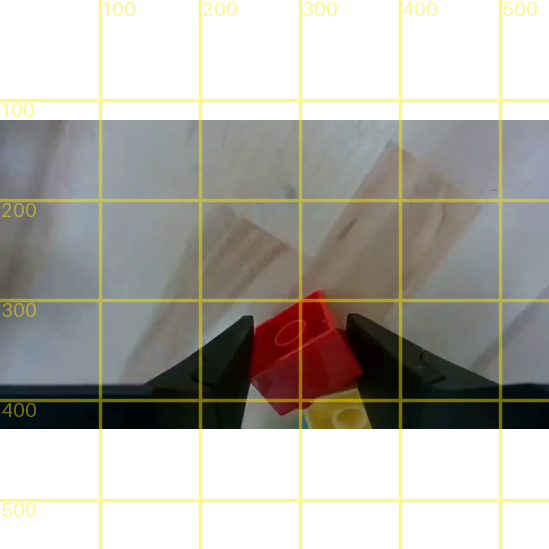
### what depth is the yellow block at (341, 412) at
About 3.9in.

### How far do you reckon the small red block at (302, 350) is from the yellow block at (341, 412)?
About 1.3in.

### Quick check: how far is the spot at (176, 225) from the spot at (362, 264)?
About 2.8in.

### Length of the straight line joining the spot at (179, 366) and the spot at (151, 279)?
About 2.1in.

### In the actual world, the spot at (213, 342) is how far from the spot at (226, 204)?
About 1.9in.

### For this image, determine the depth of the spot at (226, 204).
About 3.9in.

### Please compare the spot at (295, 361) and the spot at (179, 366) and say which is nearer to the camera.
The spot at (179, 366).

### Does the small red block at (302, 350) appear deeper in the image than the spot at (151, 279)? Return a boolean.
False

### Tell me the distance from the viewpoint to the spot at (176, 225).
About 4.0in.

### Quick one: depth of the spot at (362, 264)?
About 4.2in.

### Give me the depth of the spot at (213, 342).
About 3.1in.

